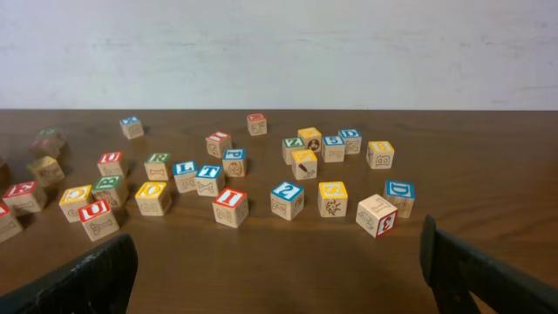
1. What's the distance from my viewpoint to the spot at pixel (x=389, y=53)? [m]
0.541 m
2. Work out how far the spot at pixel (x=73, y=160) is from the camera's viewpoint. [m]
0.470 m
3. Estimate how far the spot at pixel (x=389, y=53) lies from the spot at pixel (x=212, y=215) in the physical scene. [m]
0.444 m
